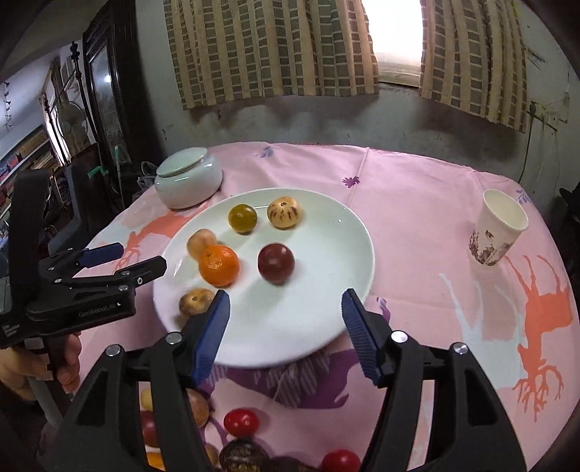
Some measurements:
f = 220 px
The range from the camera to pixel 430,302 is 19 centimetres.
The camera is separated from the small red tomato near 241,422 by 12 centimetres.
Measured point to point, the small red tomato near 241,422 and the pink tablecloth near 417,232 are 29 centimetres apart.
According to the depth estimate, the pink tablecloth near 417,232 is 26 centimetres from the camera.
